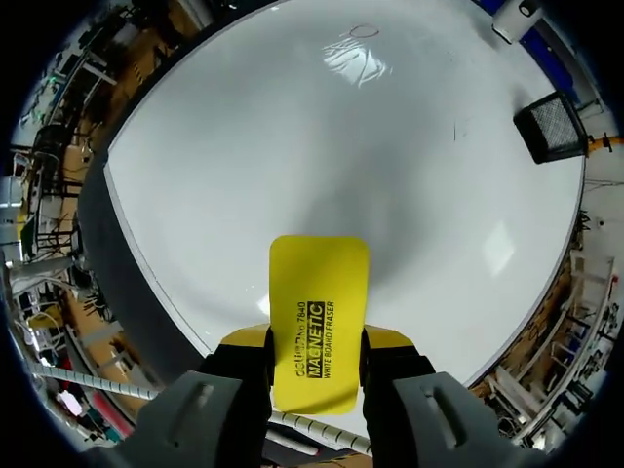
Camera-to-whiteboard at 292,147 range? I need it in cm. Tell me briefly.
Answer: 15.6cm.
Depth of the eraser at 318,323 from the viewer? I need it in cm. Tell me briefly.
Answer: Roughly 9.0cm from the viewpoint.
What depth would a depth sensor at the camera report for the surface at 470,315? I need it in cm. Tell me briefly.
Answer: 15.7cm or so.
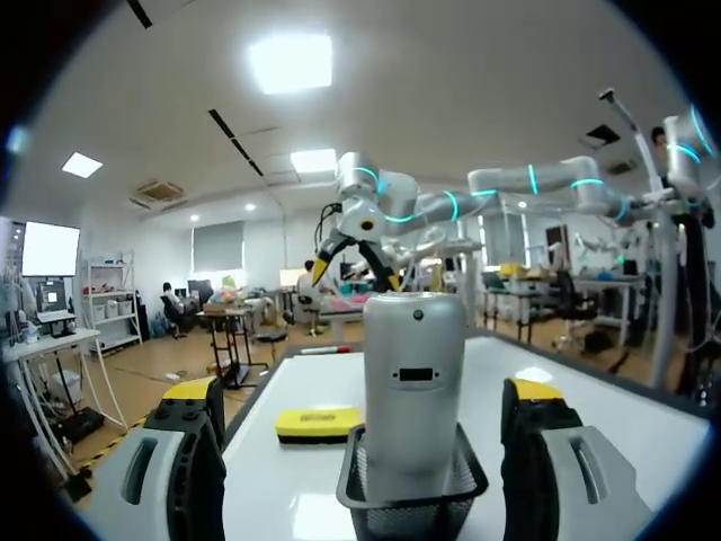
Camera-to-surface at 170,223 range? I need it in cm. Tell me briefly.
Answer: 383.1cm.
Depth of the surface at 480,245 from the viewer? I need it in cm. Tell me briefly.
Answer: Roughly 205.7cm from the viewpoint.
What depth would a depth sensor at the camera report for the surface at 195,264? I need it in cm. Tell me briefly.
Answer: 426.3cm or so.
